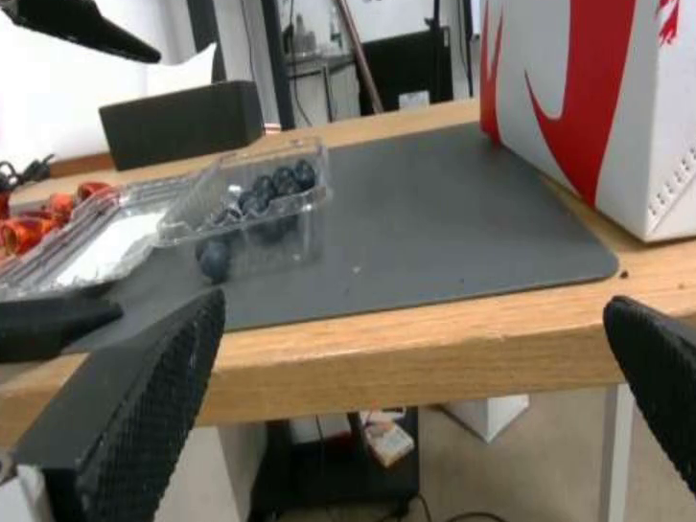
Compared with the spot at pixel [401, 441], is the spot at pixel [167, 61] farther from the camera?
No

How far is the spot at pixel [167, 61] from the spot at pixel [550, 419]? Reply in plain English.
Estimated: 119.6 cm.

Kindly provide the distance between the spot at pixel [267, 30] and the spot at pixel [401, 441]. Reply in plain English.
My estimate is 95.6 cm.

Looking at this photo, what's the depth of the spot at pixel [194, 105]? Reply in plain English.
The spot at pixel [194, 105] sits about 74.2 cm away.

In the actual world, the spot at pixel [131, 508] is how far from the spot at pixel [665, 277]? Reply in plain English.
Roughly 20.1 cm.

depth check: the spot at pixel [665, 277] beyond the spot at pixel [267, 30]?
No

